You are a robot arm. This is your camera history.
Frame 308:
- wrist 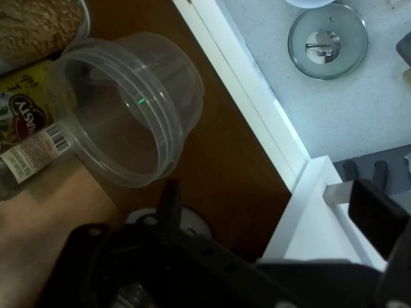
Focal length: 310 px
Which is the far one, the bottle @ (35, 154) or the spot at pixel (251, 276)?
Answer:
bottle @ (35, 154)
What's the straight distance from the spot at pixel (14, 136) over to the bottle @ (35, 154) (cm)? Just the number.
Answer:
6.3
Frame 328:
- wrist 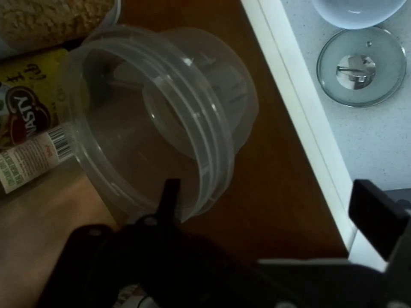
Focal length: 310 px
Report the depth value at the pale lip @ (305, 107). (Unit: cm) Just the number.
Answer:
21.0
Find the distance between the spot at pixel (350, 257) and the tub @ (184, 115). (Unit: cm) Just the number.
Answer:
15.4
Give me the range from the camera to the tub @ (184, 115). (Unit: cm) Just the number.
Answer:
13.7
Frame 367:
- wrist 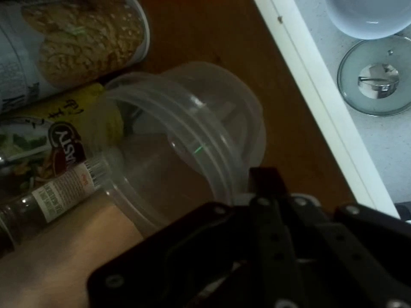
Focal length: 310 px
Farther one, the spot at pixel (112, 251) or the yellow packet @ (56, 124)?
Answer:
spot at pixel (112, 251)
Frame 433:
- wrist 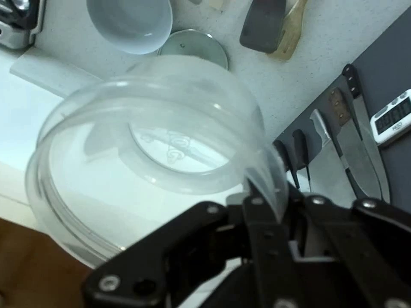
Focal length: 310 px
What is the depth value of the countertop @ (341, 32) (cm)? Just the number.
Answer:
65.8
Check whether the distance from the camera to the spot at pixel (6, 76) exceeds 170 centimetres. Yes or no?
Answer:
No
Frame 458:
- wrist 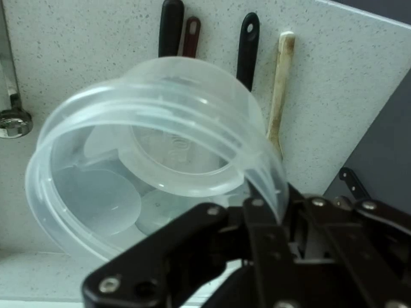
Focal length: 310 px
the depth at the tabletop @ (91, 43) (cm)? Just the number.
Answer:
43.3
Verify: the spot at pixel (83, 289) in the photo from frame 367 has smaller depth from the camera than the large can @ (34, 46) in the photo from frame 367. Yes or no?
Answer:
Yes
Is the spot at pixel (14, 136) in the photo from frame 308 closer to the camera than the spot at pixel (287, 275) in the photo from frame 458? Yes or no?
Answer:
No
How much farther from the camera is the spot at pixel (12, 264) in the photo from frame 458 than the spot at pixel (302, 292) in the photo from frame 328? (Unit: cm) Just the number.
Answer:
57.2
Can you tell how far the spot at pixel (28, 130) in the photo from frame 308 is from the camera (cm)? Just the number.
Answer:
27.3
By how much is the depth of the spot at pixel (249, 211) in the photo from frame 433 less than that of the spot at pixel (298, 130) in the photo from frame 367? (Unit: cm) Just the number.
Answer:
8.2
